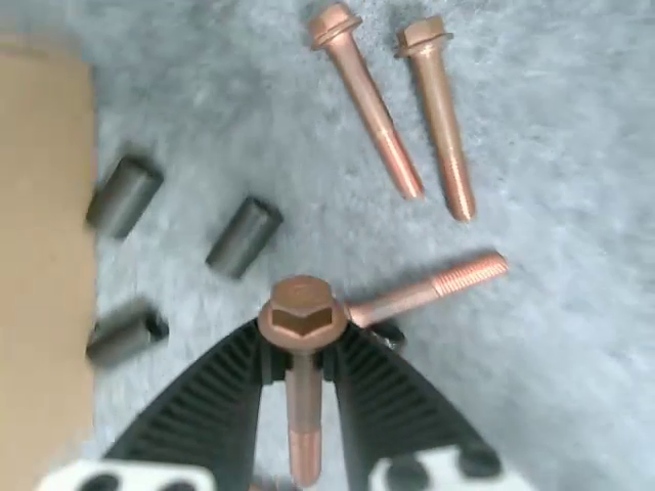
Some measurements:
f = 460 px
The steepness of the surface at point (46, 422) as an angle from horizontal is 90°.
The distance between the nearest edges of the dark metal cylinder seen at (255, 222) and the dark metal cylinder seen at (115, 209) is 3 cm.
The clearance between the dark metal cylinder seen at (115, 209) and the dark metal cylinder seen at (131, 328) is 4 cm.
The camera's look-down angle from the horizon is 72°.
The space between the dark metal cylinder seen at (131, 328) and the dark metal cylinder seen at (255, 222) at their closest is 4 cm.
